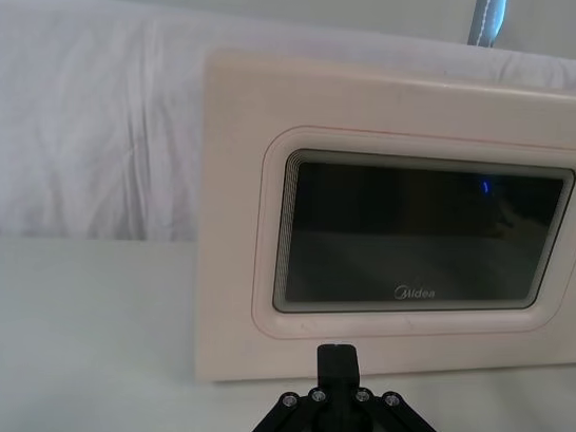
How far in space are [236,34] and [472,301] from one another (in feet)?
1.496

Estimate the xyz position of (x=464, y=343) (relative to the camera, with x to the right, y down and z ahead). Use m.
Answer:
(0.152, 0.110, 0.353)

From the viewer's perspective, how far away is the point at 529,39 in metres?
0.849

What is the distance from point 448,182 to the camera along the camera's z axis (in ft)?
0.977

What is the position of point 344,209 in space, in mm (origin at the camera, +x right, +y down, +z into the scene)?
(40, -5, 294)

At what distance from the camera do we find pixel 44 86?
1.845 ft

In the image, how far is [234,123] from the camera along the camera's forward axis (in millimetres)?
251

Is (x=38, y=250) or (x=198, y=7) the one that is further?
(x=198, y=7)

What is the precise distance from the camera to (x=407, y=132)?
27.0 cm

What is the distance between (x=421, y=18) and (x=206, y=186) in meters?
0.754

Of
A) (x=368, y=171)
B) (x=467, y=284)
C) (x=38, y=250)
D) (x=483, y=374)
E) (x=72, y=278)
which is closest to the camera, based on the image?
(x=368, y=171)

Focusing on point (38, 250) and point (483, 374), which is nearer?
point (483, 374)

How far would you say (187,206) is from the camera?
2.111ft

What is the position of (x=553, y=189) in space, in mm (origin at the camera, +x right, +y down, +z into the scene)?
(208, -21, 314)

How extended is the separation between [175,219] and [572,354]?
52.9 cm

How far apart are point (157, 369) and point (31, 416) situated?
0.300 ft

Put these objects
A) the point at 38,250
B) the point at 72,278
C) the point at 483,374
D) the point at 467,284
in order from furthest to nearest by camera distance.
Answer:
the point at 38,250 → the point at 72,278 → the point at 483,374 → the point at 467,284

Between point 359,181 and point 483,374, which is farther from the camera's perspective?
point 483,374

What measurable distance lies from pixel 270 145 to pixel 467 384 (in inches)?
10.93

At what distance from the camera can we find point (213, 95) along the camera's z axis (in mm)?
243

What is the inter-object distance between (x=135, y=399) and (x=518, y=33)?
952mm

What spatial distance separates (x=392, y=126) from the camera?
267mm

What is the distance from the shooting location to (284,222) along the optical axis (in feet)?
0.941
